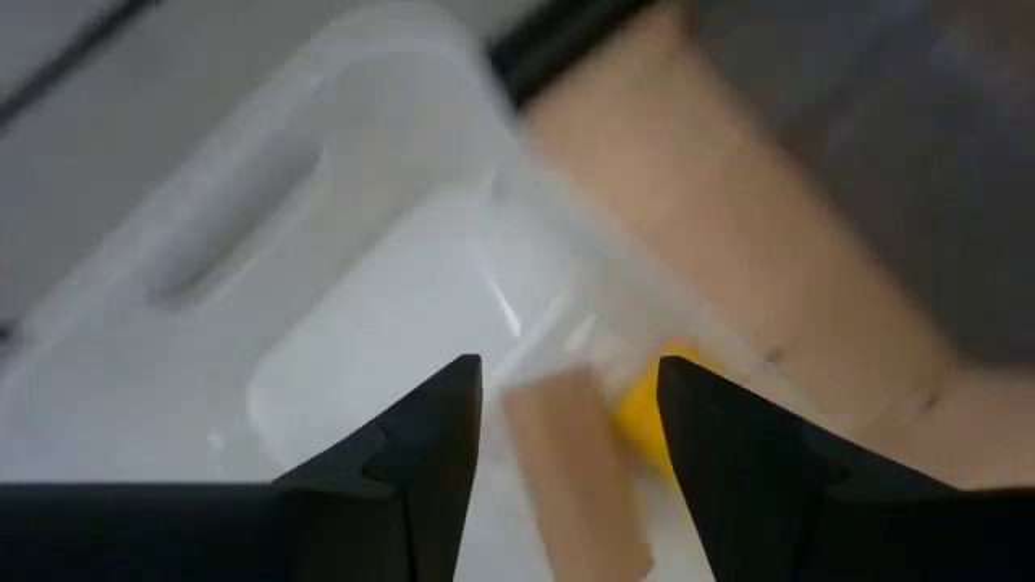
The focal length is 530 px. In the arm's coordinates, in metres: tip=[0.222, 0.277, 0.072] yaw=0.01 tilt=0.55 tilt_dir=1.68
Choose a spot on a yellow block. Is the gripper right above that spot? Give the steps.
Yellow block: pixel (641, 416)
Spot straight below the gripper: (565, 393)
Offset right in the image ≈ 0.021 m
Offset up in the image ≈ -0.007 m
Image right, in the arm's axes = (cos(yaw), sin(yaw)) = (cos(0.01), sin(0.01)) = (1.000, 0.010)
Image up, in the arm's axes = (-sin(yaw), cos(yaw)) = (-0.010, 1.000)
Move = offset right × image right + offset up × image up = 0.021 × (1.000, 0.010) + (-0.007) × (-0.010, 1.000) = (0.021, -0.007) m
New position = tip + move = (0.222, 0.277) + (0.021, -0.007) = (0.243, 0.270) m
Distance to move = √(0.021² + (-0.007)²) = 0.022 m
Lined up (within 0.02 m)? 0.022 ≥ 0.02, so no
